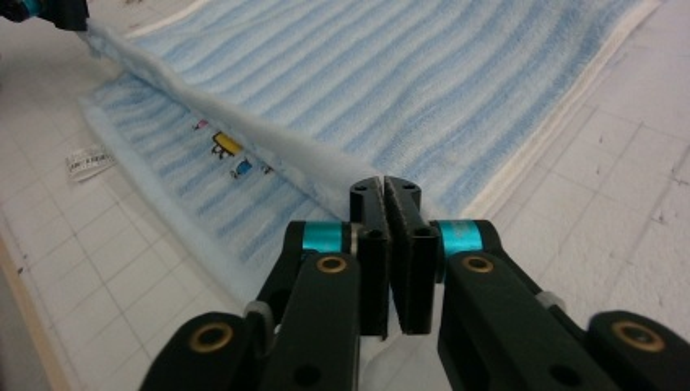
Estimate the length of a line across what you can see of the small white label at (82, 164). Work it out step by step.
Actual size ~ 2.4 cm
Endpoints: (67, 172), (106, 153)
Size in the image = sqrt((106 - 67)**2 + (172 - 153)**2) = 43 px
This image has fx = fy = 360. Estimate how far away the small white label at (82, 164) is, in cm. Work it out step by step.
Depth = focal length * actual size / size in the image = 360 * 2.4 / 43 = 20.1 cm
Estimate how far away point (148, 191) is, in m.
0.183
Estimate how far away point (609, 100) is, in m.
0.174
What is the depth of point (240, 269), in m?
0.149
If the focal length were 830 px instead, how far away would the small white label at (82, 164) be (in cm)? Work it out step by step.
Depth = focal length * actual size / size in the image = 830 * 2.4 / 43 = 46.3 cm
